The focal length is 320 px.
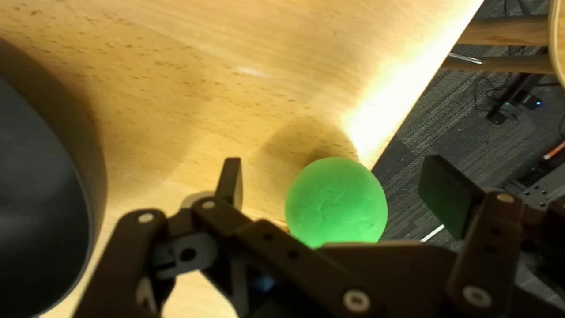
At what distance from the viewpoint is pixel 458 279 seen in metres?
0.072

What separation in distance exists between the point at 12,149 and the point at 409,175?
117.6 centimetres

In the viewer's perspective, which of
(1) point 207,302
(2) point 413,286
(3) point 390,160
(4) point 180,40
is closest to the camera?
(2) point 413,286

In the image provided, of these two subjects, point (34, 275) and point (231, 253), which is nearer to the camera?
point (231, 253)

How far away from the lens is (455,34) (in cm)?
19.4

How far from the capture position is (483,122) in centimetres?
112.8

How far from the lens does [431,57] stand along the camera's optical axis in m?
0.199

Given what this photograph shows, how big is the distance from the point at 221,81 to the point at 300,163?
0.076m

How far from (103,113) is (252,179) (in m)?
0.106

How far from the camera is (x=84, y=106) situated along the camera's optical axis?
0.674 ft

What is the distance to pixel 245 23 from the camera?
0.187m

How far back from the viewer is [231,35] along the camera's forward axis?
0.621 ft

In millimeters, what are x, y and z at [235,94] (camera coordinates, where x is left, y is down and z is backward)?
(30, -42, -204)

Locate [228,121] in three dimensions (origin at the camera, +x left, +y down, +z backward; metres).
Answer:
(0.036, -0.026, -0.211)

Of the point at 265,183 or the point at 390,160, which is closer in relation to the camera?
the point at 265,183

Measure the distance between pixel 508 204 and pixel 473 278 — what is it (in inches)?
1.87

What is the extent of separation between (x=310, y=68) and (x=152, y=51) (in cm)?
9.5

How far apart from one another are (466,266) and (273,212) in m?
0.173

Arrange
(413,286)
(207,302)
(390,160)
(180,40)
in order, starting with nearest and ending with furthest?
1. (413,286)
2. (180,40)
3. (207,302)
4. (390,160)

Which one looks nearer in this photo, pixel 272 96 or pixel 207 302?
pixel 272 96

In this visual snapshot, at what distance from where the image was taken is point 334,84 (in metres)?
0.203

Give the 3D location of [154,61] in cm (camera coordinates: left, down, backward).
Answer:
(7.7, -5.9, -19.5)

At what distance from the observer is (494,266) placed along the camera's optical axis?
7.6 cm
